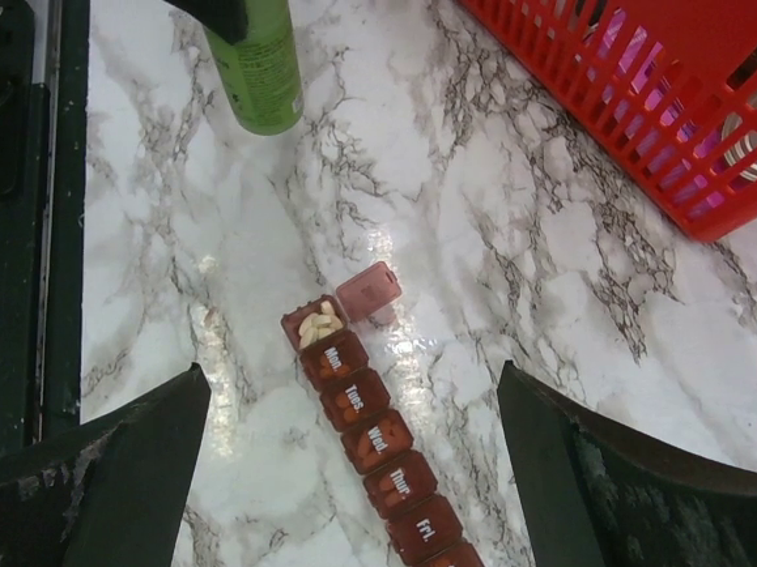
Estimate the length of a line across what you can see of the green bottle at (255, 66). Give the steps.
True size ≈ 4.6 cm
Opposite edges: (220, 74), (295, 59)
Size in pixels = √((295 - 220)² + (74 - 59)²) = 76 px
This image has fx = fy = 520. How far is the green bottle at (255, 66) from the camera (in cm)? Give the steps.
Depth = focal length × true size / size in pixels = 520 × 4.6 / 76 = 31.5 cm
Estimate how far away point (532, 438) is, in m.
0.12
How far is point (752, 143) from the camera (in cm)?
29.1
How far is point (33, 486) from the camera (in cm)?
7.4
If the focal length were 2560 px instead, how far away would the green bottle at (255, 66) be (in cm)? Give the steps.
Depth = focal length × true size / size in pixels = 2560 × 4.6 / 76 = 154.9 cm
